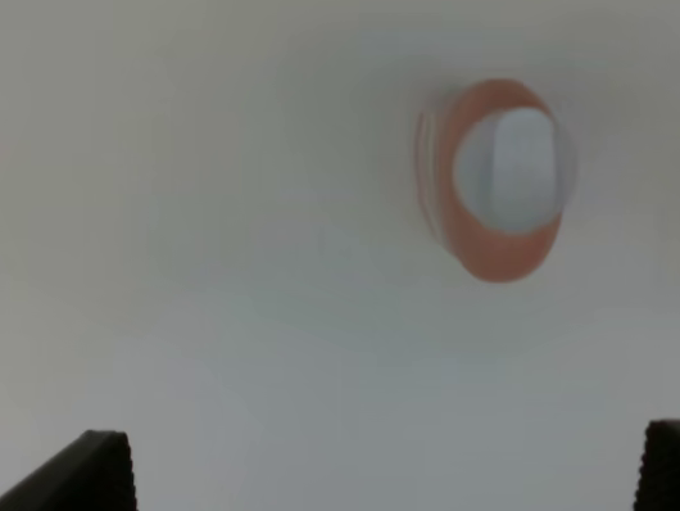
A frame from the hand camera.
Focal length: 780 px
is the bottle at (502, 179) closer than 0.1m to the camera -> No.
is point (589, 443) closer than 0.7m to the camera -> Yes.
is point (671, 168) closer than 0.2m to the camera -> No.
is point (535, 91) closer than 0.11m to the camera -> No.
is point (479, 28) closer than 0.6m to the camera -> Yes.
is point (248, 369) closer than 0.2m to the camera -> No.
